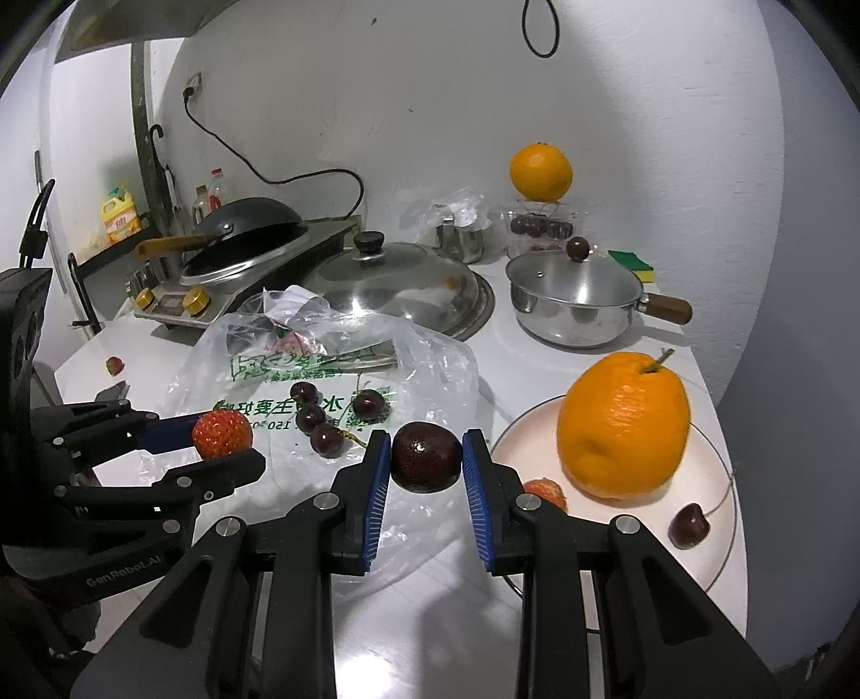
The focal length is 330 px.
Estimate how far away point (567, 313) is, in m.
0.311
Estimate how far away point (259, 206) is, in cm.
57.4
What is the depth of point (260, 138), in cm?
65.6
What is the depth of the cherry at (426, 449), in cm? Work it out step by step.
Physical span ≈ 2.6 cm
Edges: (425, 493), (427, 422)
Apparent span = √((427 − 425)² + (493 − 422)²) = 71 px
Distance from the camera = focal length × physical span / apparent span = 330 × 2.6 / 71 = 12.1 cm
